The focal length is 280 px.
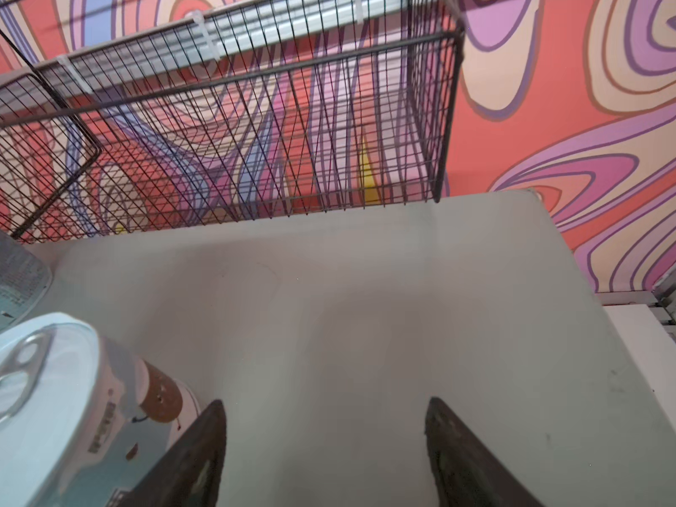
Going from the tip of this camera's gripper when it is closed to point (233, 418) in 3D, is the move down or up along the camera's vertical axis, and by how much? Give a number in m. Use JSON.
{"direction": "down", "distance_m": 0.021}

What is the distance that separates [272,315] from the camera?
0.160 meters

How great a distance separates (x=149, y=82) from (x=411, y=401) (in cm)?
39.7

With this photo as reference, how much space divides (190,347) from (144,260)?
97mm

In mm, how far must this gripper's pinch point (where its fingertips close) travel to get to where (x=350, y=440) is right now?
32

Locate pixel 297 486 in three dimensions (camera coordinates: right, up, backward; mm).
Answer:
(-16, -84, -109)

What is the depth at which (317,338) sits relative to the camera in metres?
0.147

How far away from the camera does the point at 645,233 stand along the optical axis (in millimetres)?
433

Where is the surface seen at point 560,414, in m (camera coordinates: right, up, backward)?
(0.082, -0.056, -0.111)

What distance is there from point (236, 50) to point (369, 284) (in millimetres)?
234

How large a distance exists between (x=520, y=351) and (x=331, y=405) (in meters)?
0.084

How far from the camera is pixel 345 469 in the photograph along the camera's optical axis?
0.110 m

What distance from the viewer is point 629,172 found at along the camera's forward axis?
371 mm

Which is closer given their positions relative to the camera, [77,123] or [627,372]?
[627,372]

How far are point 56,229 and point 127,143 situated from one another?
10.42 inches

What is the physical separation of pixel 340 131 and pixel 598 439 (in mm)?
330

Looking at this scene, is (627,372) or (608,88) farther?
(608,88)

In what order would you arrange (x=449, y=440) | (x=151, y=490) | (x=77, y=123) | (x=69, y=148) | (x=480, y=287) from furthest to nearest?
(x=69, y=148), (x=77, y=123), (x=480, y=287), (x=449, y=440), (x=151, y=490)

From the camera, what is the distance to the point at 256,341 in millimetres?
152

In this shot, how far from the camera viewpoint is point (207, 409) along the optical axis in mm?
85

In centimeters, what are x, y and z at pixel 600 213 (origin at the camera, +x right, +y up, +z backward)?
(36.0, 5.2, -41.5)

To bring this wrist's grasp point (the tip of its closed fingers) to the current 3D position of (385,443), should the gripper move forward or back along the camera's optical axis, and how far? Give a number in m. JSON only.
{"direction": "forward", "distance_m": 0.019}

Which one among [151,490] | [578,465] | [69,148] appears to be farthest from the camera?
[69,148]

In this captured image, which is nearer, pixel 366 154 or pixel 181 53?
pixel 181 53

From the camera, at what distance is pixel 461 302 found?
0.477 feet

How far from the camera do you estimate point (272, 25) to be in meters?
0.237

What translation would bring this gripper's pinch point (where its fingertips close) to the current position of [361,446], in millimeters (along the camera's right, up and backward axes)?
(16, -22, -20)
